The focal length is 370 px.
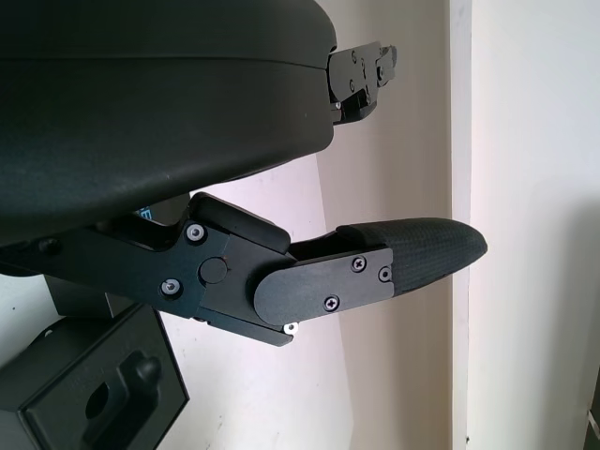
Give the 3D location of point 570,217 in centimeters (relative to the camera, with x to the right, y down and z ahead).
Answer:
(34.7, -0.4, 46.7)

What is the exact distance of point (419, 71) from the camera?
427mm

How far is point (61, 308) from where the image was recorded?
0.19 m

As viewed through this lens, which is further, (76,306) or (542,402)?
(542,402)

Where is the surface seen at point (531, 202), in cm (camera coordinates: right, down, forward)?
(29.9, -2.5, 47.1)

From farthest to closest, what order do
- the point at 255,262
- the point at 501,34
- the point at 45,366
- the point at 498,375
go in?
1. the point at 498,375
2. the point at 501,34
3. the point at 45,366
4. the point at 255,262

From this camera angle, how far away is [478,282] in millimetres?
530

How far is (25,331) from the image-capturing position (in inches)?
6.89

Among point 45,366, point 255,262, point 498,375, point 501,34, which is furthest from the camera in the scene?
point 498,375

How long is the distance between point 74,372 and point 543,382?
658 millimetres

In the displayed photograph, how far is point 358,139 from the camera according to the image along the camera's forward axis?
0.48m

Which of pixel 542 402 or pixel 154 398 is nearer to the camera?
pixel 154 398

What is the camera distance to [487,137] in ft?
1.49

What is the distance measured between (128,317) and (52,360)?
1.41 inches

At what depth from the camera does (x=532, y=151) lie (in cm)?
44.8

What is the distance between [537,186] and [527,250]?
0.09 m

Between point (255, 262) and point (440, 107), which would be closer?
point (255, 262)

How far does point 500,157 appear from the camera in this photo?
459mm

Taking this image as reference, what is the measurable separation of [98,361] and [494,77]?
18.69 inches

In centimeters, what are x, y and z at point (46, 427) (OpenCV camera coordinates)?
(-9.8, 8.0, 14.2)

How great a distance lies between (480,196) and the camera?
482 millimetres

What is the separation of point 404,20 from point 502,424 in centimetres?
65.0

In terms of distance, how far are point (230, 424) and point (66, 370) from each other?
0.23 meters
